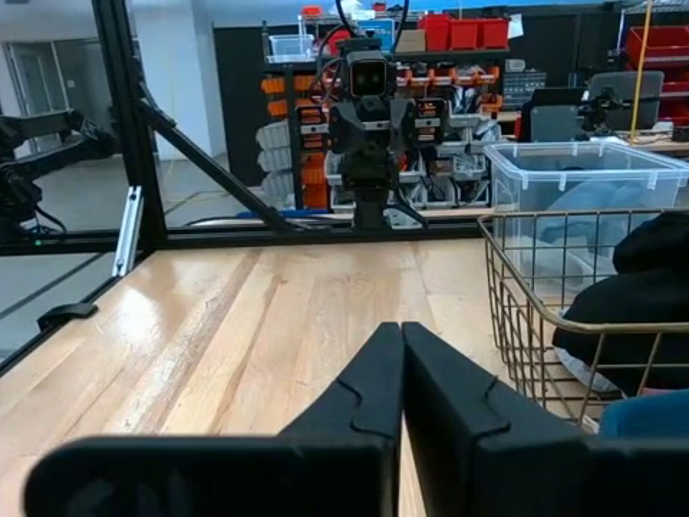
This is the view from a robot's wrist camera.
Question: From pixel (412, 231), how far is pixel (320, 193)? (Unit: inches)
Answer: approx 82.2 inches

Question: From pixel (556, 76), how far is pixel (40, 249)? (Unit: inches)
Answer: approx 198.7 inches

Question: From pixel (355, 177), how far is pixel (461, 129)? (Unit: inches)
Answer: approx 67.1 inches

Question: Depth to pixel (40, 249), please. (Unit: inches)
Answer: It's roughly 30.8 inches from the lens.

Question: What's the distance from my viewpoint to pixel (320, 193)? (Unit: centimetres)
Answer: 280.6 centimetres or so.

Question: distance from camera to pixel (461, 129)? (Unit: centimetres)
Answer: Close to 225.2 centimetres.

